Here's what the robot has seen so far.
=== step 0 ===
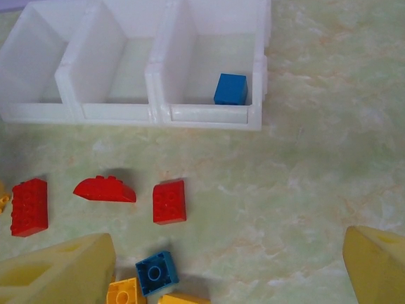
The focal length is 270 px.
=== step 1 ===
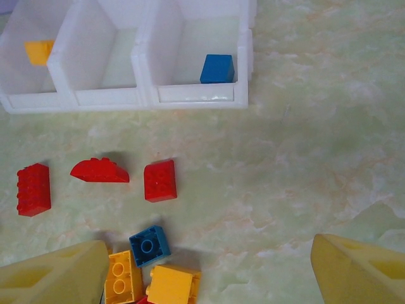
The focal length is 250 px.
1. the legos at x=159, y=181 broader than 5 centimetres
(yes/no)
no
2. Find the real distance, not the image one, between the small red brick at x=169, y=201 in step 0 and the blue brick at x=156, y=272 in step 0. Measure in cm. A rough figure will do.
7
